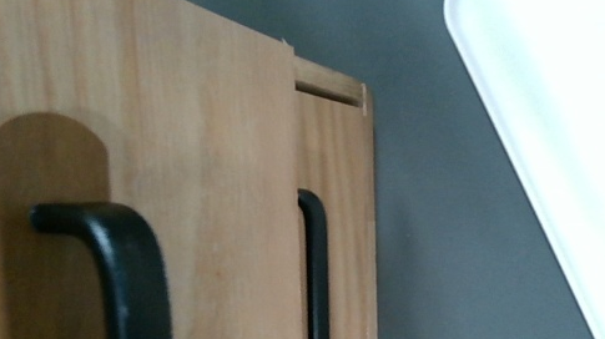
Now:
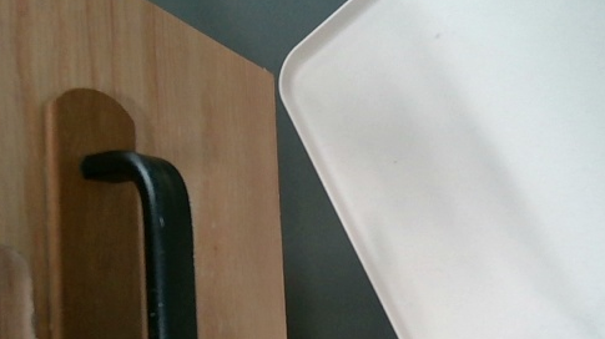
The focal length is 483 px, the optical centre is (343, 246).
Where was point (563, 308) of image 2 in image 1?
out of view
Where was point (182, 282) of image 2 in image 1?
moved
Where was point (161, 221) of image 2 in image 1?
moved
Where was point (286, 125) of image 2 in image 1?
[448, 60]
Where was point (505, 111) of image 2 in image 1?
out of view
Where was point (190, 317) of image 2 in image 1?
moved
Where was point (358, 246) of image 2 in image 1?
[544, 224]
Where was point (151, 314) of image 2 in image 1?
moved
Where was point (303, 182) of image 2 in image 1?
[468, 137]
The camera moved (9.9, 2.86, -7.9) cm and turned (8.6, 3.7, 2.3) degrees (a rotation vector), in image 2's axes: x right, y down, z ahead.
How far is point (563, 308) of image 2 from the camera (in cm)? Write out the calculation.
Same point in image 1: out of view, so can't triangulate
Estimated depth ≈ 32.9 cm
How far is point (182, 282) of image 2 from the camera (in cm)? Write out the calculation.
Same point in image 1: it moved, so can't triangulate
Estimated depth ≈ 13.8 cm
